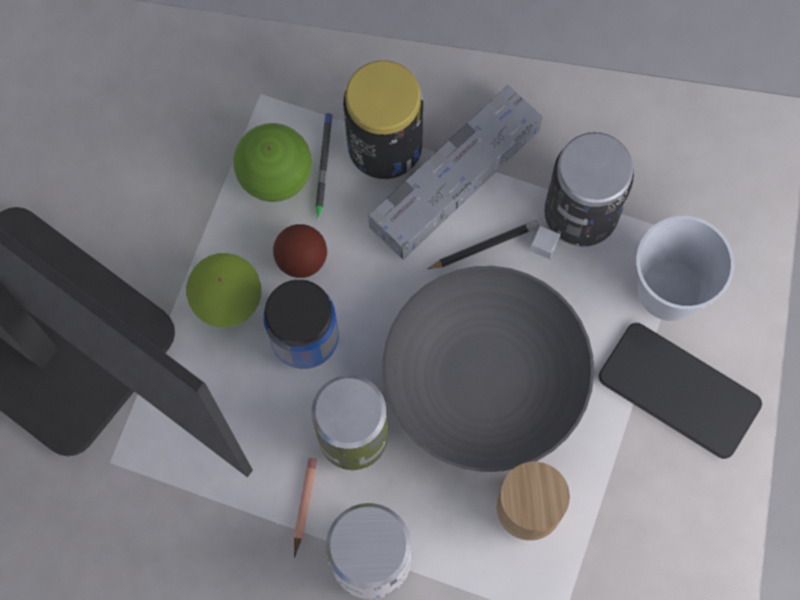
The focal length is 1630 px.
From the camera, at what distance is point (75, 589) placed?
1508 mm

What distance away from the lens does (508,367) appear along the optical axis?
1.56 metres

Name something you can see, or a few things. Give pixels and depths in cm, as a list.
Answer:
- pen [304,503]: 152.0 cm
- cube [544,242]: 157.4 cm

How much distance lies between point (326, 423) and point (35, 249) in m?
0.37

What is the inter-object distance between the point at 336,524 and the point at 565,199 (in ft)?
1.19

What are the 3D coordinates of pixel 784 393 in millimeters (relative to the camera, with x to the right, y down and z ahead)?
(531, 129, 2246)

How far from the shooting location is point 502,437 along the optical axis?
1.54m

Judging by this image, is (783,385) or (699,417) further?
(783,385)

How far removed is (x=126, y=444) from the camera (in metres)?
1.54

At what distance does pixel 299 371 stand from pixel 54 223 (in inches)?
11.30

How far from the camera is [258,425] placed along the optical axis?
1.55 m

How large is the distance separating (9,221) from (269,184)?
26.4 cm

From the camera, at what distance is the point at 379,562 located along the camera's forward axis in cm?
140.4

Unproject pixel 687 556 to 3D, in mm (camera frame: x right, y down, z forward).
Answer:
(268, 239, 1513)

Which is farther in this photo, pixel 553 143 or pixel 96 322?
pixel 553 143

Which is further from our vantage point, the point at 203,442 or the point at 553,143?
the point at 553,143

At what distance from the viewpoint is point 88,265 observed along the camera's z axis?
1582 mm

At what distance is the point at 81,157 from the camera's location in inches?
63.91
